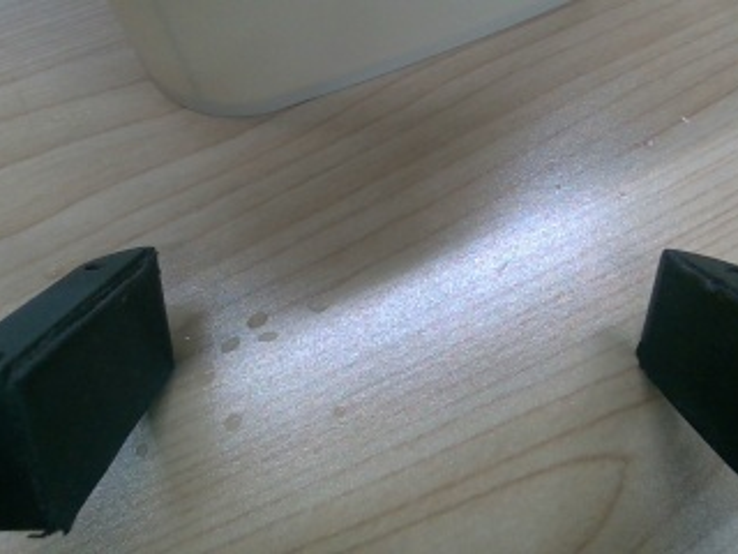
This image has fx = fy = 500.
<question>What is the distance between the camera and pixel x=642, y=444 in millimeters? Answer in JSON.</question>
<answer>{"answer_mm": 95}</answer>
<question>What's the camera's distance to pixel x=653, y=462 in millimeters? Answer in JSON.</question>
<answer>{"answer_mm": 93}</answer>
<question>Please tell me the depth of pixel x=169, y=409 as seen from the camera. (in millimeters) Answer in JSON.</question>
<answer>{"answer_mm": 94}</answer>
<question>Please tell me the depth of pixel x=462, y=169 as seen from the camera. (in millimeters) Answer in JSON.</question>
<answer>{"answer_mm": 119}</answer>
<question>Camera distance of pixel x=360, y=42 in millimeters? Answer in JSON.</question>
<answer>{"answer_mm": 121}</answer>
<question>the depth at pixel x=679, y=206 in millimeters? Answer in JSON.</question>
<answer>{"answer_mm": 115}</answer>
